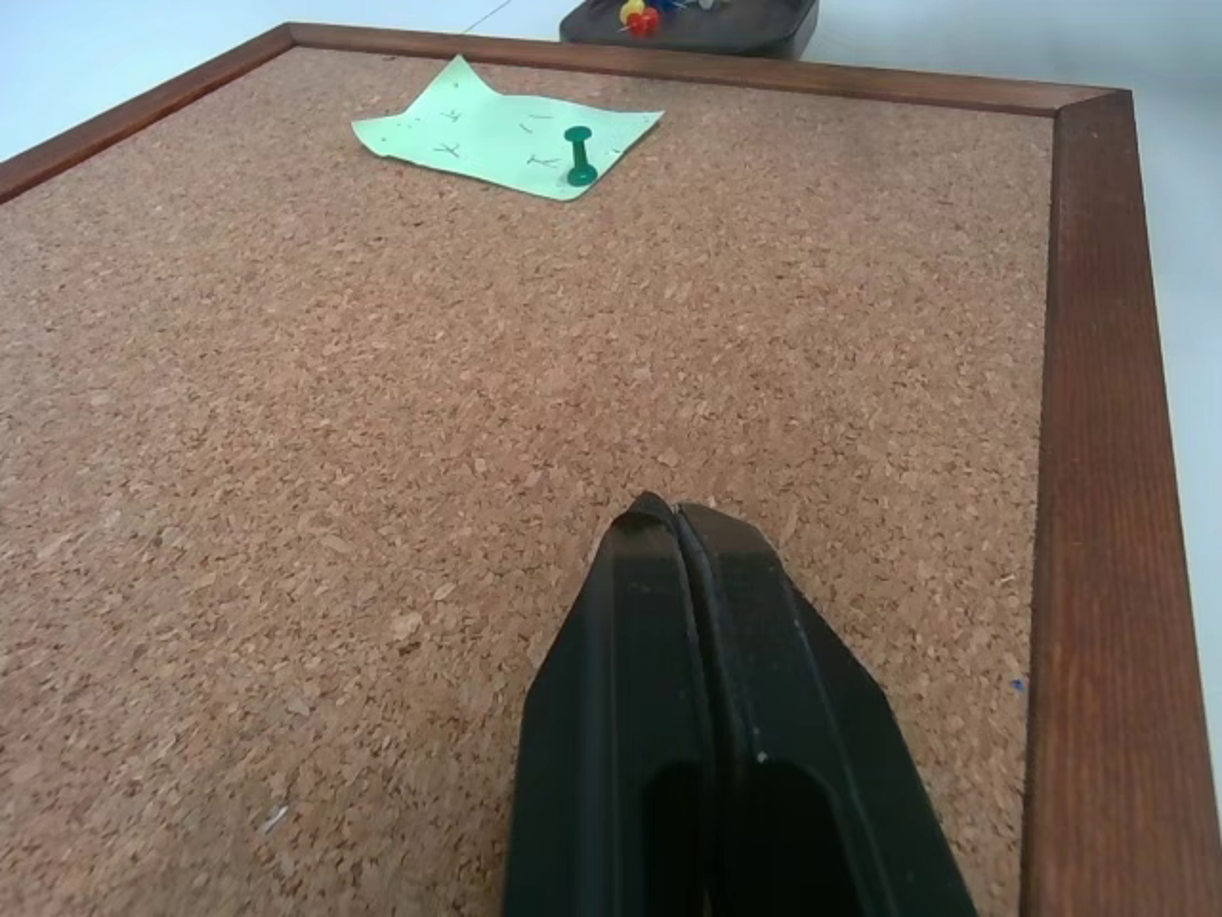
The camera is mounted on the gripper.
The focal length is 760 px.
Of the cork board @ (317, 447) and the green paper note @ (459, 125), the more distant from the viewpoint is the green paper note.
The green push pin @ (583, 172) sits 0.187 m from the camera.
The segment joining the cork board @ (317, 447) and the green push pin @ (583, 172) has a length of 0.101 m.
